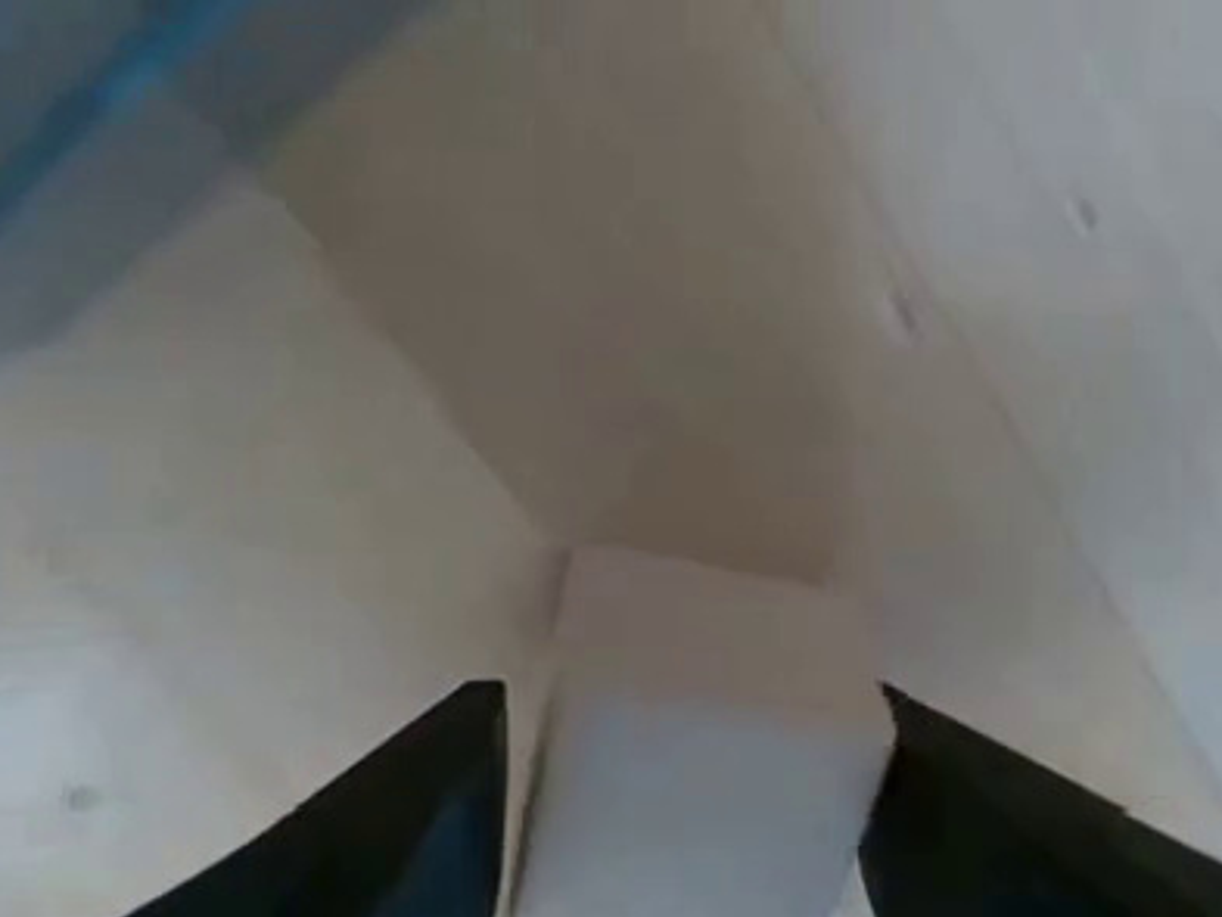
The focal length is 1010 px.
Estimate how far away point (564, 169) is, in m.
0.097
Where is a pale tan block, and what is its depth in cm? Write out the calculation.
Location: (685, 815)
Edge pixels: (530, 829), (849, 885)
Size in pixels = sqrt((849 - 530)^2 + (885 - 829)^2) = 324 px
Real size: about 2.9 cm
Distance = focal length * real size / size in pixels = 1010 * 2.9 / 324 = 9.0 cm
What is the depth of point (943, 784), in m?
0.081
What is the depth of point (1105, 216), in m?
0.094
